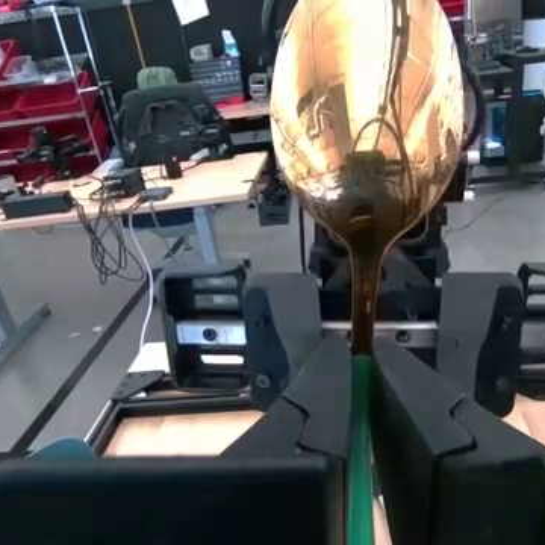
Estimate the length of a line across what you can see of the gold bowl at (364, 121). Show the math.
Real span ≈ 3.6 cm
Edge pixels: (283, 175), (451, 175)
Apparent span = 451 - 283 = 168 px
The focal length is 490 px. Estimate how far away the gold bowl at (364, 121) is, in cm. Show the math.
Depth = focal length · real span / apparent span = 490 · 3.6 / 168 = 10.5 cm
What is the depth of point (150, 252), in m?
3.188
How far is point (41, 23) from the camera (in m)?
4.510
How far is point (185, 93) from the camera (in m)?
2.852
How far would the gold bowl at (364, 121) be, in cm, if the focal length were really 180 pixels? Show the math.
Depth = focal length · real span / apparent span = 180 · 3.6 / 168 = 3.9 cm
